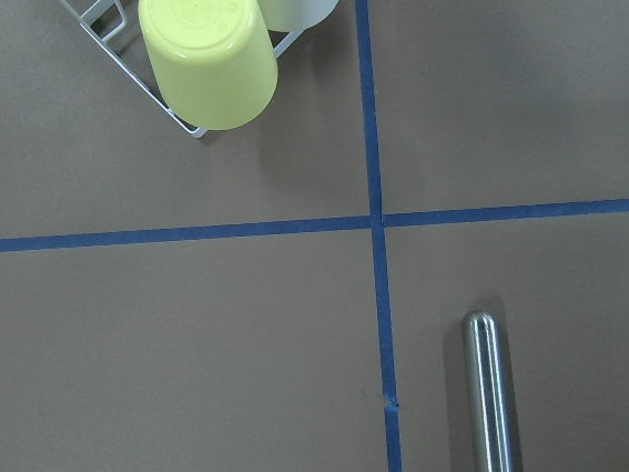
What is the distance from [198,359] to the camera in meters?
0.387

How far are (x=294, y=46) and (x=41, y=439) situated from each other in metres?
0.356

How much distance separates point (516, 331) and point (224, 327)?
0.216 m

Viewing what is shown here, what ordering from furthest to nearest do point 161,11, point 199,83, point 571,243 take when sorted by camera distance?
1. point 571,243
2. point 199,83
3. point 161,11

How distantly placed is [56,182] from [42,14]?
13.7 cm

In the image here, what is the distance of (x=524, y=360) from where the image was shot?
38.0 centimetres

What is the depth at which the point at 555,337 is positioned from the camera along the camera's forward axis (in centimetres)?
38.0

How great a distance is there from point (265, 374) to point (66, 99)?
266mm

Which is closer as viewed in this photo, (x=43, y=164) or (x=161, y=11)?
(x=161, y=11)

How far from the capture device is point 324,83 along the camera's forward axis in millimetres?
400

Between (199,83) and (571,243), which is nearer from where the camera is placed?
(199,83)

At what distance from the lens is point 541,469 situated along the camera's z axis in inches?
14.72

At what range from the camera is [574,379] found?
37.8 centimetres

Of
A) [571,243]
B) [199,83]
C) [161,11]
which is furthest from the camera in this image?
[571,243]

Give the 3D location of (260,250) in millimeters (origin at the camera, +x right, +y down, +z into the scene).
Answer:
(-41, 11, 392)

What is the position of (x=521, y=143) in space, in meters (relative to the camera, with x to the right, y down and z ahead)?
(0.157, -0.070, 0.392)

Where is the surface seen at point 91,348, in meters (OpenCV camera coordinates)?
(-0.169, 0.085, 0.390)

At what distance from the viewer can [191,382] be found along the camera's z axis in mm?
386

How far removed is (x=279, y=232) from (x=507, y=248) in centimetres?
17.2

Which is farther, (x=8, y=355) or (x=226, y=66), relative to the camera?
(x=8, y=355)

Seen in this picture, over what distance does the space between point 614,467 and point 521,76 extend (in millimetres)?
296

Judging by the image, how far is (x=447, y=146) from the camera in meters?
0.393

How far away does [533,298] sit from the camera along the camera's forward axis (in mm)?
383
